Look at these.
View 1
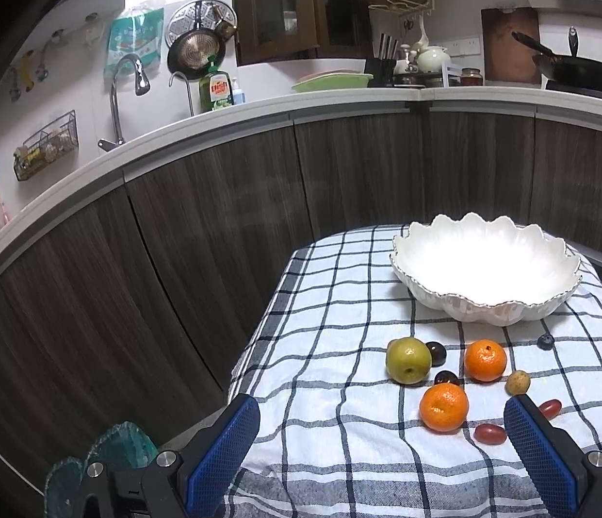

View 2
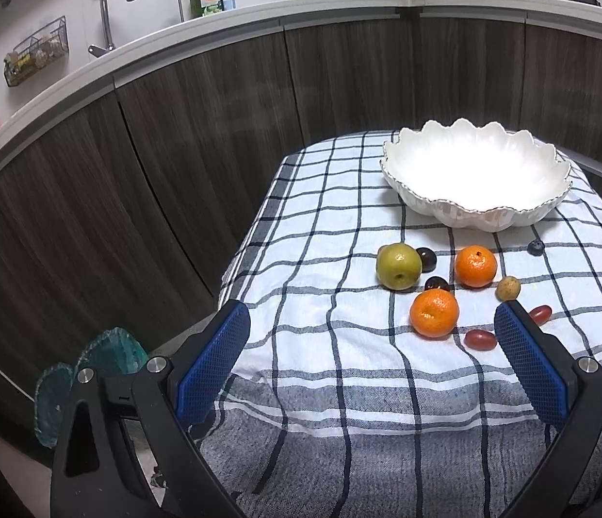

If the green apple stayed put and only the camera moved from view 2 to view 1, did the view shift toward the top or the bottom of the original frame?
The top

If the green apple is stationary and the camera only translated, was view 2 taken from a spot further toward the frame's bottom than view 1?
Yes

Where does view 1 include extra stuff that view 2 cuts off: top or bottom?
Top

